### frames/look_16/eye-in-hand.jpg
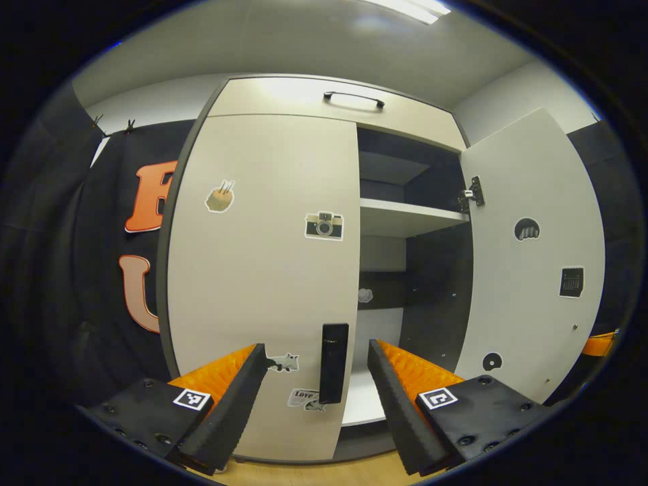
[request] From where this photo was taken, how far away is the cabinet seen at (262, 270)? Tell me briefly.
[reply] Close to 25.6cm.
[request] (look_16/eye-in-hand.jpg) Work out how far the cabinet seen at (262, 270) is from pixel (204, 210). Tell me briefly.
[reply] Just about 12.0cm.
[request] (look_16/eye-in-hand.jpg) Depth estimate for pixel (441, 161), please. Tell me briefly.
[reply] Around 40.9cm.
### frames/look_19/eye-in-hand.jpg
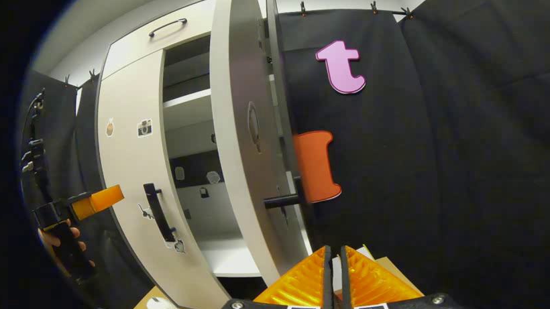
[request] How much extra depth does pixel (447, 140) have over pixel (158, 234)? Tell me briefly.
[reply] Approximately 21.9cm.
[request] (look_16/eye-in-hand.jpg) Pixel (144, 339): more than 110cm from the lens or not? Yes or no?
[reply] No.
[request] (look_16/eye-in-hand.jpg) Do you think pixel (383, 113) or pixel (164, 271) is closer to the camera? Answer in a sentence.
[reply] Pixel (164, 271) is closer.
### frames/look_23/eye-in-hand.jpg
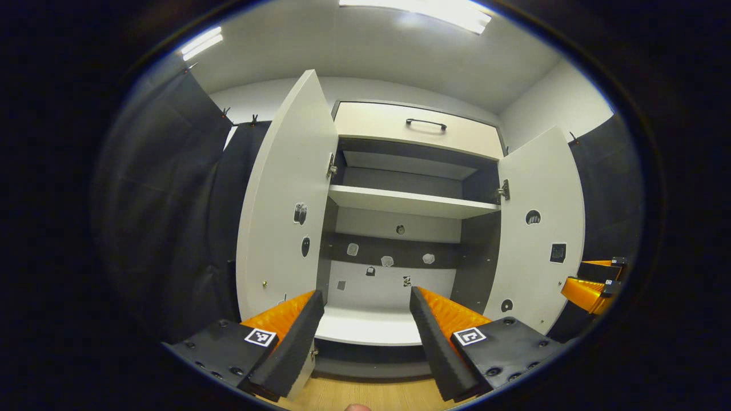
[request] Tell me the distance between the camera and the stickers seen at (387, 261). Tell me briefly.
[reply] Estimated at 67.7cm.
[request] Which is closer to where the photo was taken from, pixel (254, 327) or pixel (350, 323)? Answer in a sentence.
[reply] Pretty sure it's pixel (254, 327).
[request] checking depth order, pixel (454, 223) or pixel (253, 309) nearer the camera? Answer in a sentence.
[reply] Pixel (253, 309) is closest.
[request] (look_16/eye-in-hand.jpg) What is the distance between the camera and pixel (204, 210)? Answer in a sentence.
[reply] It's about 25.3cm away.
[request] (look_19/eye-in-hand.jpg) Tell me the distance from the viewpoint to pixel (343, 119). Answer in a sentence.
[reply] It's roughly 63.7cm from the lens.
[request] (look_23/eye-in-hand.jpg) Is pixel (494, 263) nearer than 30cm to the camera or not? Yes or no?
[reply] No.
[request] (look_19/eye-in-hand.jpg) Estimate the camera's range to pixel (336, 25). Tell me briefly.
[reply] 66.2cm, roughly.
